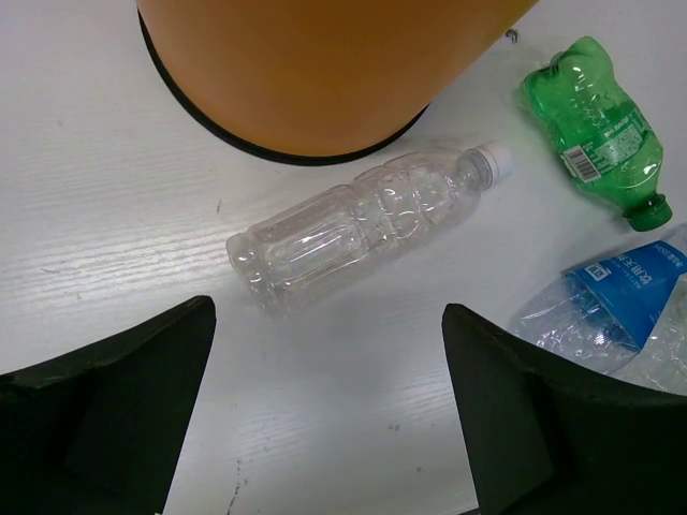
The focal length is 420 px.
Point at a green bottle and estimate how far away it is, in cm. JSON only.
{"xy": [602, 136], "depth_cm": 31.3}
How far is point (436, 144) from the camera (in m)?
0.34
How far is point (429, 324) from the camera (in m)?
0.33
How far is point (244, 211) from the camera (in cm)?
30.3
